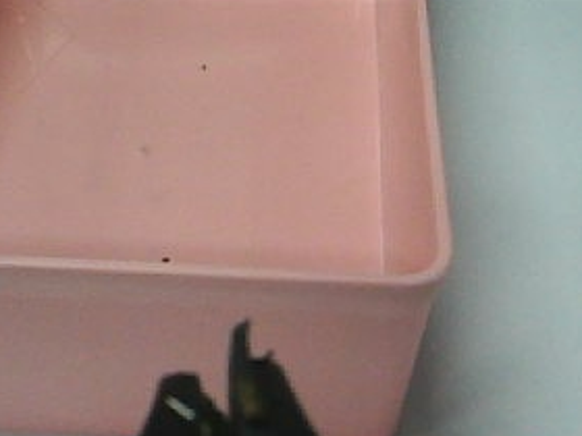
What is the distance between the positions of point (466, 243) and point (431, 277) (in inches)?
6.10

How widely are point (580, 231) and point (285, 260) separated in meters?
0.126

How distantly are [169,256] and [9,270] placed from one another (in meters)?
0.141

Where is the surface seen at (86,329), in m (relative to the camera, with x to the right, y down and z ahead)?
(-0.063, 0.034, 0.313)

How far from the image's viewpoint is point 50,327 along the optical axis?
0.313 m

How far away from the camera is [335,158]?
0.473 m

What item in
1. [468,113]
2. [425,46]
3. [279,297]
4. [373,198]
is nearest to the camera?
[279,297]

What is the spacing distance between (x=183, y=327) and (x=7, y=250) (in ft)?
0.490

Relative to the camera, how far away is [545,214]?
45.2 cm

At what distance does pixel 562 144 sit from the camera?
1.592ft

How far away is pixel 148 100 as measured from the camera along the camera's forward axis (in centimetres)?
49.9

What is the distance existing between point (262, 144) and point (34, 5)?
0.571ft

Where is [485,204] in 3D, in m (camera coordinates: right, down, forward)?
(0.084, -0.006, 0.457)

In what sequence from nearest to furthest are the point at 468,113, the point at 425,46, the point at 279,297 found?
the point at 279,297 < the point at 425,46 < the point at 468,113

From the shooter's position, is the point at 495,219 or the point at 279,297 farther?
the point at 495,219

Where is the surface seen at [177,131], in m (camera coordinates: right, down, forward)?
(-0.054, -0.041, 0.484)

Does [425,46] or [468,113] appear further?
[468,113]

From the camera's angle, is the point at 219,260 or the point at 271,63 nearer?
the point at 219,260

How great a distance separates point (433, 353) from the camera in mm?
399

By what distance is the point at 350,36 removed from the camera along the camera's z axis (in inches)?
21.21

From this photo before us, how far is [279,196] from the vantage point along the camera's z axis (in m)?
0.455

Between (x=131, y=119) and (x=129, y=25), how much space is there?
0.261 ft

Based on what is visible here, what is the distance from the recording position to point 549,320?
0.412 m
